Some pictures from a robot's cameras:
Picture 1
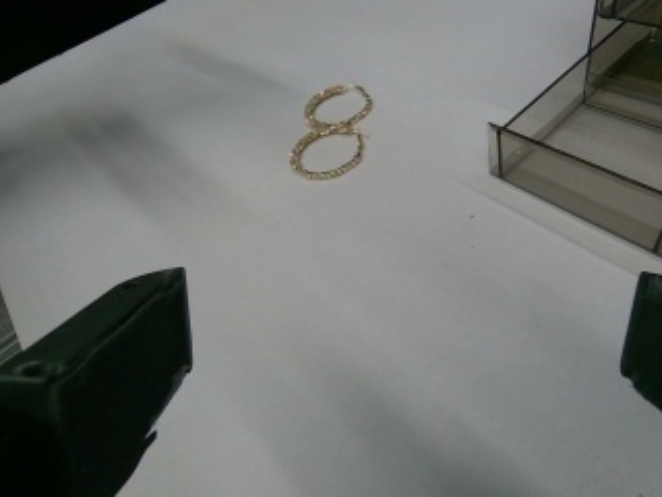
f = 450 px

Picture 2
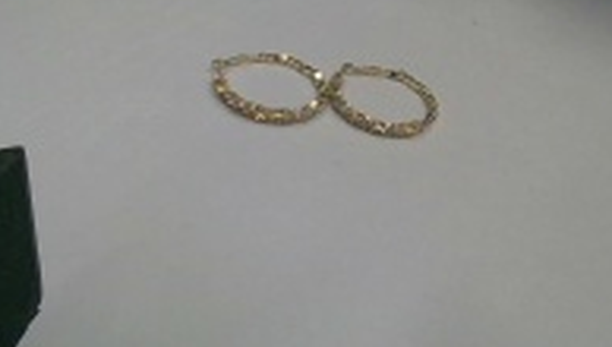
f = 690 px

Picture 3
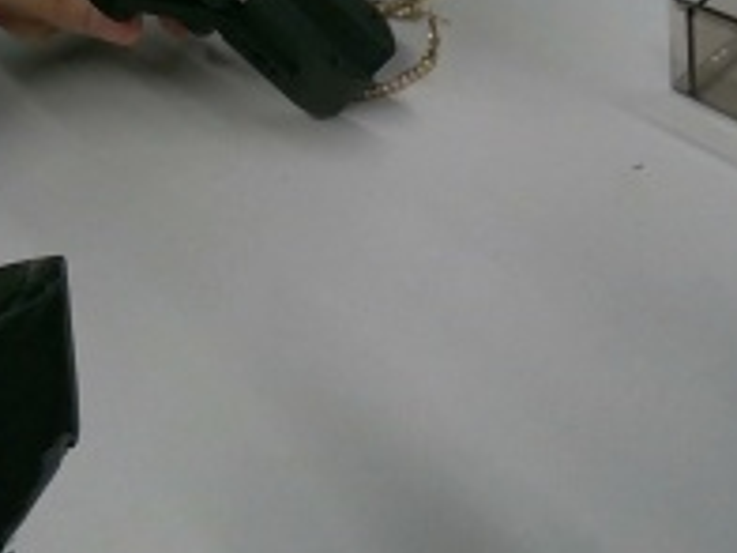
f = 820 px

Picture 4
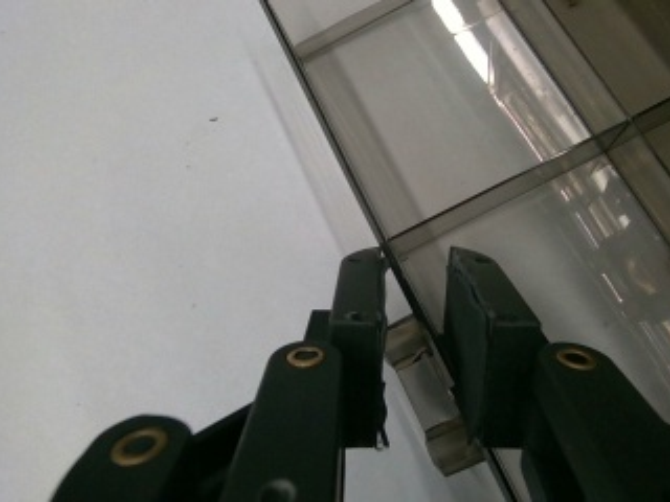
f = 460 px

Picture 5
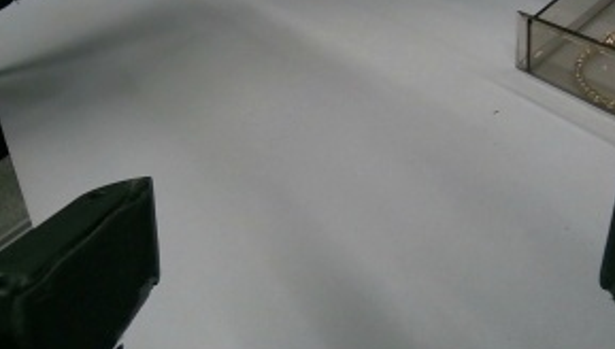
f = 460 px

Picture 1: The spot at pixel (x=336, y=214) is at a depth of 22.5 cm.
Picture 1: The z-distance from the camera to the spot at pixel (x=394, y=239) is 20.3 cm.
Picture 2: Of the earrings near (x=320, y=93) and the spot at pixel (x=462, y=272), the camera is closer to the spot at pixel (x=462, y=272).
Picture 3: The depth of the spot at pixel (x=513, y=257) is 19.3 cm.
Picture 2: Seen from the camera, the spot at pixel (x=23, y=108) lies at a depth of 23.1 cm.
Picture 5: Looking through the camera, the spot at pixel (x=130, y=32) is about 33.8 cm away.
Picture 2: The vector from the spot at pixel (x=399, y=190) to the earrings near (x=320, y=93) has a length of 5.6 cm.
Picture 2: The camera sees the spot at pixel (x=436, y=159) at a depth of 25.0 cm.
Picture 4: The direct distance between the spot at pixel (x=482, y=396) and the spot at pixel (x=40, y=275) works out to 13.9 cm.
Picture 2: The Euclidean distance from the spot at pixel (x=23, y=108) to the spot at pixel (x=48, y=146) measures 2.2 cm.
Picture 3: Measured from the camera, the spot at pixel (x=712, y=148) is 19.4 cm away.
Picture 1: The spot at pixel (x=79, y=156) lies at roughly 34.0 cm from the camera.
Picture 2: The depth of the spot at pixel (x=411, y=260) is 21.1 cm.
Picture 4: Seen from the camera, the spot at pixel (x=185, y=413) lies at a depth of 12.7 cm.
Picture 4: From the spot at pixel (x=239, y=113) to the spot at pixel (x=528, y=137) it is 8.8 cm.
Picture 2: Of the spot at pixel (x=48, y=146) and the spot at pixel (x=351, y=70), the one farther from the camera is the spot at pixel (x=351, y=70).
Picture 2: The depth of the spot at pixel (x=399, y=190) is 23.4 cm.
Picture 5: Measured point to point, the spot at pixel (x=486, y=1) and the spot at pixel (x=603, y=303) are 16.5 cm apart.
